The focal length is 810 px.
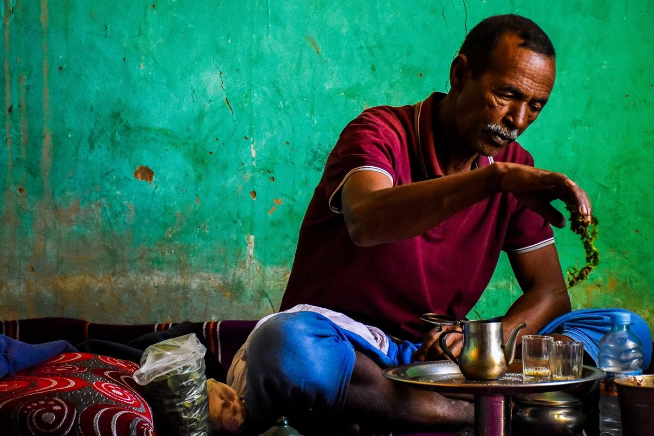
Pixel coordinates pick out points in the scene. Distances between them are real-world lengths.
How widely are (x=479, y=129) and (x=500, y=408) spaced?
1.11m

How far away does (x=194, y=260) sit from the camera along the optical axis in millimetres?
4180

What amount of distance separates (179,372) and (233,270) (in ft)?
5.20

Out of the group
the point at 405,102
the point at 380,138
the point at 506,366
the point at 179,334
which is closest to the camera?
the point at 506,366

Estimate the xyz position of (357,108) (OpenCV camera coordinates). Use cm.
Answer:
(16, -57, 422)

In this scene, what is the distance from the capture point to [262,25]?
4.19m

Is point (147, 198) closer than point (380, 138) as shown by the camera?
No

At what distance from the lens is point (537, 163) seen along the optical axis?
427 centimetres

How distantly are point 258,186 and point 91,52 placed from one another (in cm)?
108

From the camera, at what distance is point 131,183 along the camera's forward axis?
415cm

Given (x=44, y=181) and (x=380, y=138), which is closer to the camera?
(x=380, y=138)

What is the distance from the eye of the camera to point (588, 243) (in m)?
2.26

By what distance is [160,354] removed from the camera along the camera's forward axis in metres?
2.73

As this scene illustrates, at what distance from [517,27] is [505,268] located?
1.64m

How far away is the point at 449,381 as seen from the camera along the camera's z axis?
2.22 meters

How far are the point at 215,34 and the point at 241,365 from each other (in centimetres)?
198

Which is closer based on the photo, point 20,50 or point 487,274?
point 487,274

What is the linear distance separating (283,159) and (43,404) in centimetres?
206

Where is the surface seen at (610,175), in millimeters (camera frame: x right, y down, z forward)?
(1491, -225, 4248)

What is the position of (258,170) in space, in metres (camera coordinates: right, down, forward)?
(-0.35, -0.25, 4.19)

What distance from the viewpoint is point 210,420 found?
2.76 meters

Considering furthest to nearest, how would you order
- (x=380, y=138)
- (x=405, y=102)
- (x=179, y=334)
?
(x=405, y=102) > (x=179, y=334) > (x=380, y=138)

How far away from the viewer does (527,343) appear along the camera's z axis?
95.4 inches
